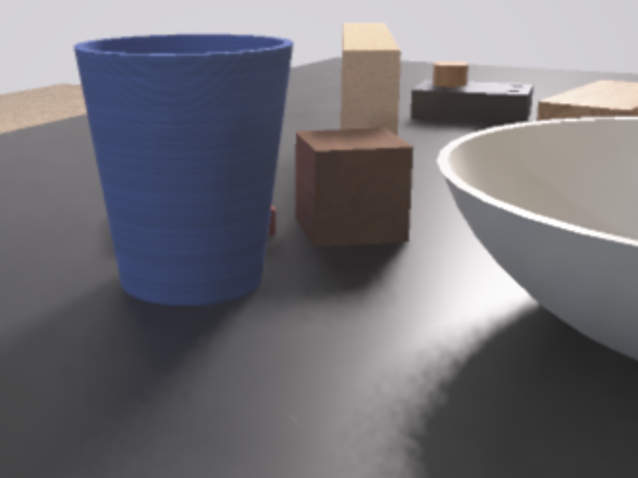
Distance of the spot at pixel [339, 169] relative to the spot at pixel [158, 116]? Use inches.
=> 3.8
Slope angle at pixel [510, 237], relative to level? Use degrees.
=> 62
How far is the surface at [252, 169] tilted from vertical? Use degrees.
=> 8
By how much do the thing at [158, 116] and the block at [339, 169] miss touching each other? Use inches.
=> 1.0
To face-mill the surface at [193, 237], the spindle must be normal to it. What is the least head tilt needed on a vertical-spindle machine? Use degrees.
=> 83
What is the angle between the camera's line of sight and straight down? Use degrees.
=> 71
